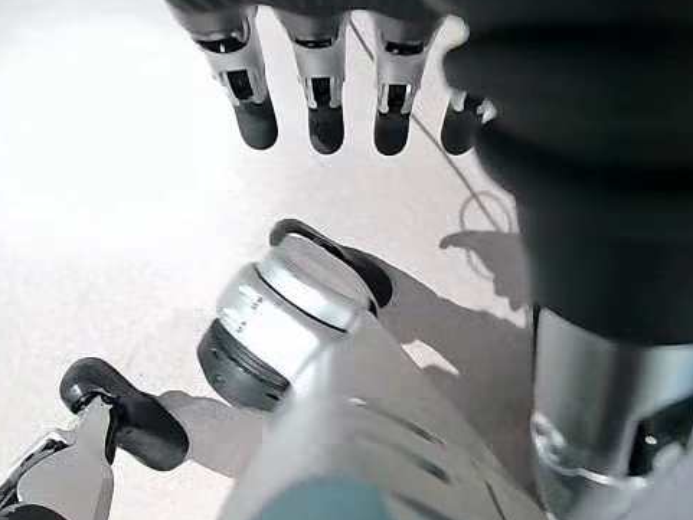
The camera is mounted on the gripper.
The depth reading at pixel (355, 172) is 635 millimetres.
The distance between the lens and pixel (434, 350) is 662 millimetres.
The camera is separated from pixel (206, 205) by 628 millimetres.
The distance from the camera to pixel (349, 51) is 627 millimetres.
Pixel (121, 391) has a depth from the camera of 616 millimetres.
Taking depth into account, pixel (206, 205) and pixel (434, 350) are 394 millimetres apart.
